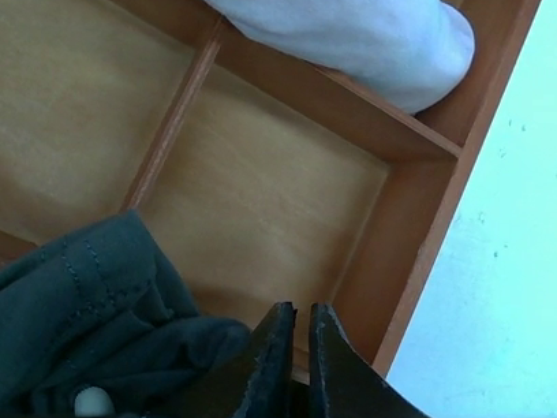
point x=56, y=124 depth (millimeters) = 187
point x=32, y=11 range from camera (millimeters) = 184
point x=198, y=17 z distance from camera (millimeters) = 167
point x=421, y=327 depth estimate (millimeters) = 220
